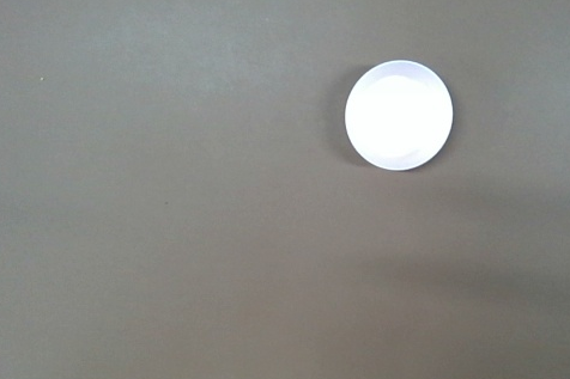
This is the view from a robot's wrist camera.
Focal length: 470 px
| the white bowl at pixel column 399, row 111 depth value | 55.4 cm |
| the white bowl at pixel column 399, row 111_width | 12.4 cm |
